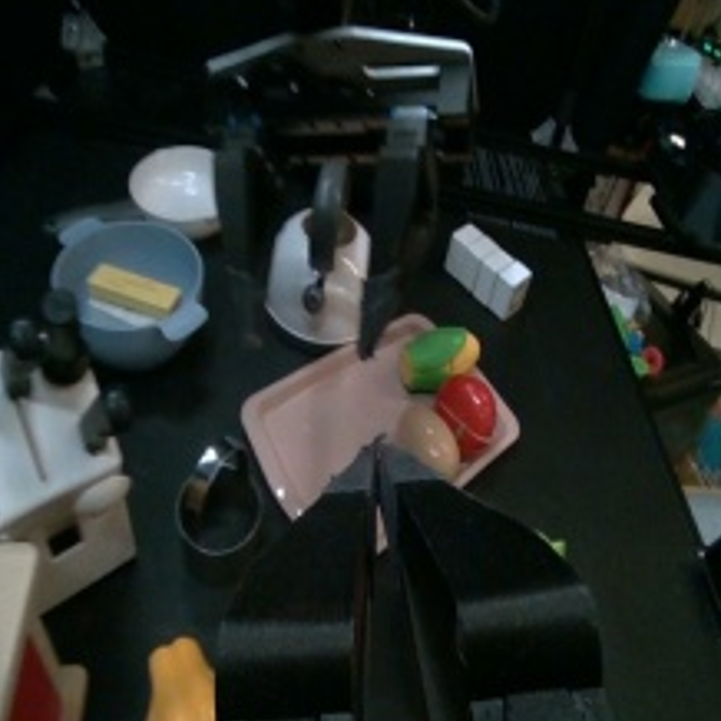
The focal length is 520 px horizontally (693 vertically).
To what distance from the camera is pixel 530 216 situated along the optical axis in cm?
72.3

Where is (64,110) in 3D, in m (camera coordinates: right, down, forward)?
(-0.388, -0.246, 0.691)

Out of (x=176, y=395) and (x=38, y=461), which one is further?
(x=176, y=395)

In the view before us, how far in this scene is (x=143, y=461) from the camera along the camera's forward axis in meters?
0.41

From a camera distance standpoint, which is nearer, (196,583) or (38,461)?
(38,461)

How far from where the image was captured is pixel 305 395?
46.0 centimetres

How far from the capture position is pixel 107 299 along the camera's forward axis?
48.8cm

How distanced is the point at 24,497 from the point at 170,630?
14.2 cm

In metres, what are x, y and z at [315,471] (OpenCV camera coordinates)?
(-0.035, 0.066, 0.412)

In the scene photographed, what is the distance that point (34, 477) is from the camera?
229 mm

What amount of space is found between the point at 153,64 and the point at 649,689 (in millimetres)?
856

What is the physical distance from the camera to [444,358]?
46.8 centimetres

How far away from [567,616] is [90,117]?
2.554 feet

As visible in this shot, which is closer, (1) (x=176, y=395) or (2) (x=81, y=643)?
(2) (x=81, y=643)

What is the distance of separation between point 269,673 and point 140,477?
367mm

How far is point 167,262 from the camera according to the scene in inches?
20.51

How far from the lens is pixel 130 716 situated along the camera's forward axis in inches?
11.93
